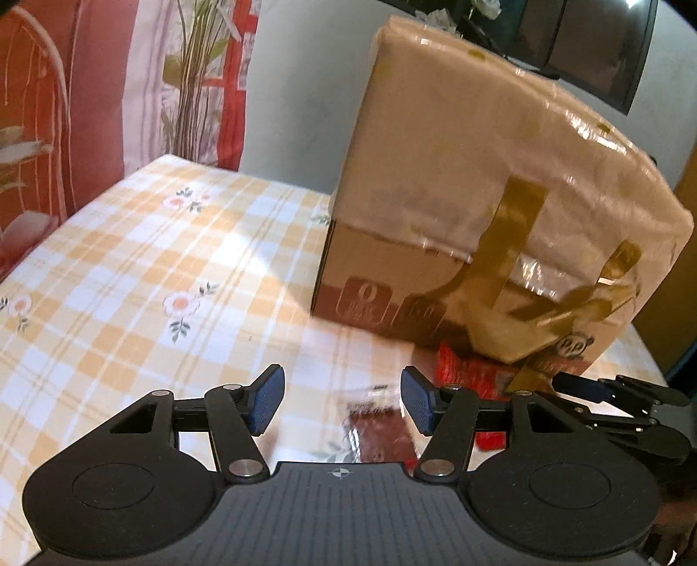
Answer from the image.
What's the range from the camera to the point at (457, 404)?
Answer:
88 millimeters
Is the point at (524, 158) at a shallower depth than the point at (301, 134)? Return a boolean.
Answer:
True
Is the point at (132, 207) nearer to the camera than the point at (81, 243), or the other way round?
Answer:
The point at (81, 243)
How far off is the point at (296, 242) from whoever took this picture?
Answer:
340 millimeters
Quick check: how far is the point at (203, 420) from the point at (296, 242)?
Answer:
270 millimeters
